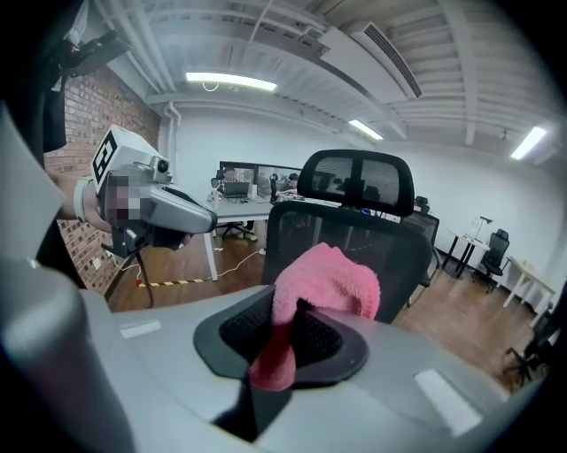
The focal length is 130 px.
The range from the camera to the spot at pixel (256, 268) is 1.55 m.
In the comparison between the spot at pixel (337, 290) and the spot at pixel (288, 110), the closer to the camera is the spot at pixel (337, 290).
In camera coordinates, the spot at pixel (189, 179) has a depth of 2.31 m.
